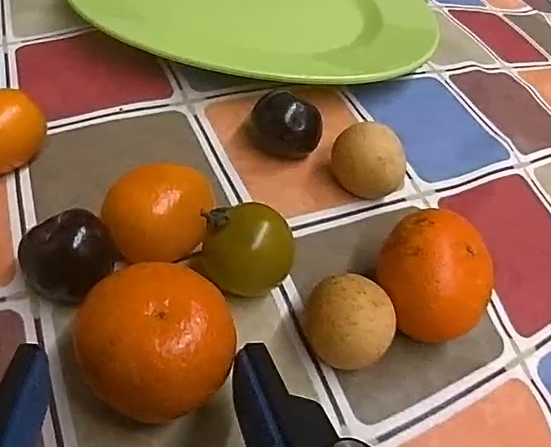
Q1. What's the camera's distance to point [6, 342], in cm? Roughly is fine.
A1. About 13 cm from the camera.

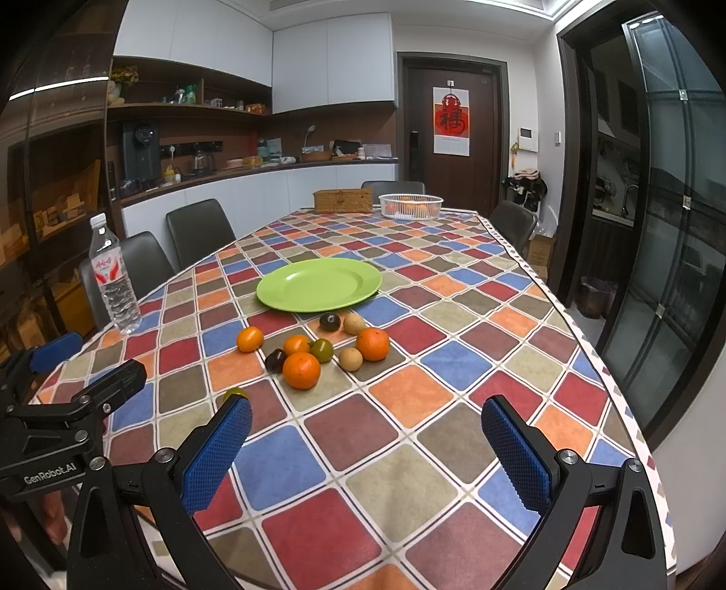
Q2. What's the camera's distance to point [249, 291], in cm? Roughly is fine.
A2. About 50 cm from the camera.

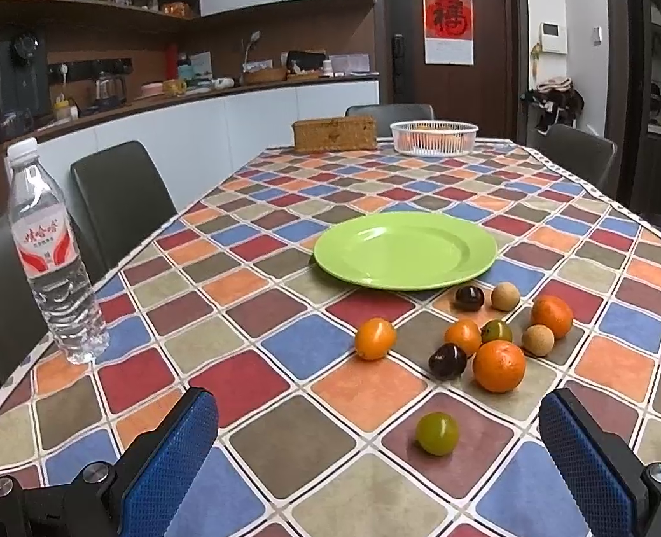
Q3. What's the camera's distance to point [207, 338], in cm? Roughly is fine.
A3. About 36 cm from the camera.

